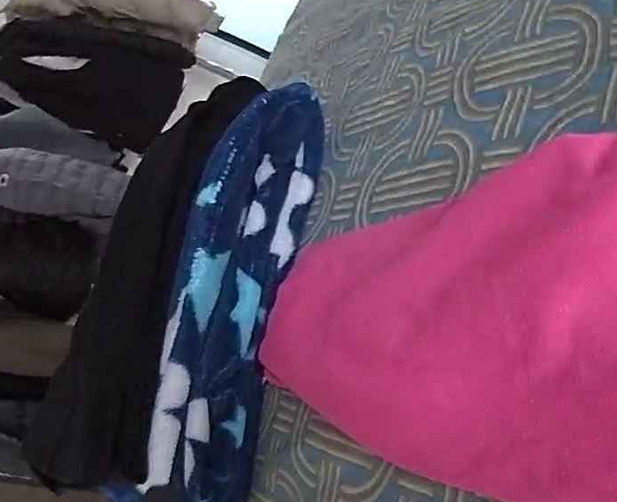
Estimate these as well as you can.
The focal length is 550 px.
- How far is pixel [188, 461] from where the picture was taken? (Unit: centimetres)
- 30.7 cm
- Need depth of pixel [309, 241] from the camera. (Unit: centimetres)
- 37.1 cm
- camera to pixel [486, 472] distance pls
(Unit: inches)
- 6.5 in
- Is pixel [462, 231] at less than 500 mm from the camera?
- yep
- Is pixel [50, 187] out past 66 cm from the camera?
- yep
